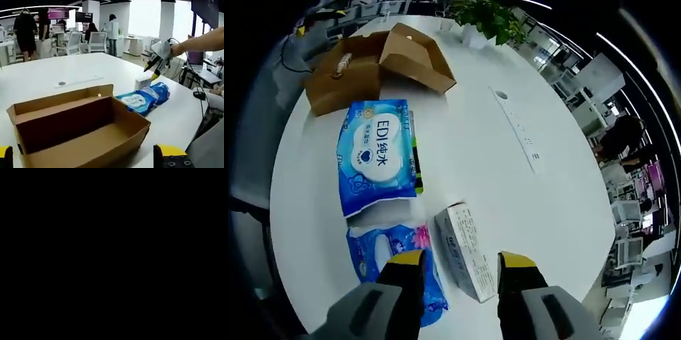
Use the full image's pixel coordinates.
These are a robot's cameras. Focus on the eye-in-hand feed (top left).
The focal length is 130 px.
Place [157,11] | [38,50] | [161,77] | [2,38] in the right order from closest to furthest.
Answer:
1. [161,77]
2. [38,50]
3. [2,38]
4. [157,11]

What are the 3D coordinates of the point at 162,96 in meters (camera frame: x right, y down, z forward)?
(0.235, 0.055, 0.564)

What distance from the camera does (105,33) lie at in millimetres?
3189

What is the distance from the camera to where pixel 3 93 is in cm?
45.6

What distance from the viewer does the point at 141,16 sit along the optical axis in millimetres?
5206

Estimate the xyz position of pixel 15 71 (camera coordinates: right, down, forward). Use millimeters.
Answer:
(-661, -96, 715)

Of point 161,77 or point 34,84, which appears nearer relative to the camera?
point 34,84

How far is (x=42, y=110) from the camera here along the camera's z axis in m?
0.379

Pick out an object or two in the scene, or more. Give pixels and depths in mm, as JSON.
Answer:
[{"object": "open brown cardboard shoe box", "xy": [79, 140], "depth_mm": 324}]

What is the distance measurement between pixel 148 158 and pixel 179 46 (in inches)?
17.50

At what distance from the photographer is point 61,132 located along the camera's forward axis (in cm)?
30.8

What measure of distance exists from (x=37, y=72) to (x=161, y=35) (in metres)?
5.242

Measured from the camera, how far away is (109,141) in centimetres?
34.0

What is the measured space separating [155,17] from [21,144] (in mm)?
5870

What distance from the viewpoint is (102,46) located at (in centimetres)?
327.6

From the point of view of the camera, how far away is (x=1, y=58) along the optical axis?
2139mm

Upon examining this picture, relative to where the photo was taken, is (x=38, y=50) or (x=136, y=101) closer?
(x=136, y=101)

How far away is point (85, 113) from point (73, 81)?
348 mm
